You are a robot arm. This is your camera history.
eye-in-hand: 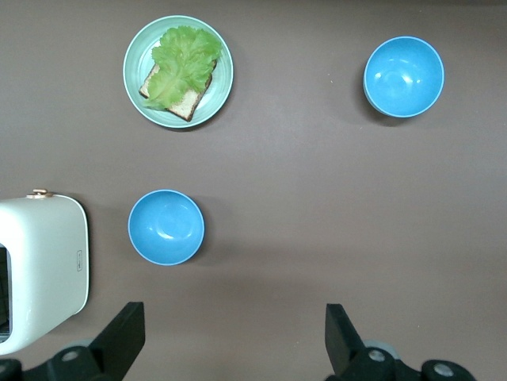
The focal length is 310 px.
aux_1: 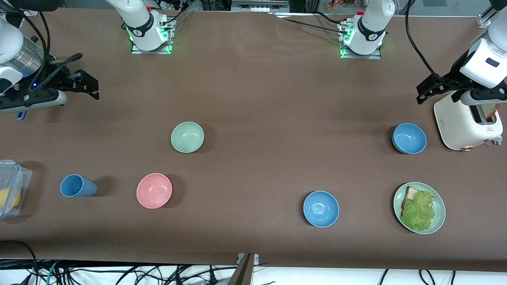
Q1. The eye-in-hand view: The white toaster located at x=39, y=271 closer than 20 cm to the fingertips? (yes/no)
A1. No.

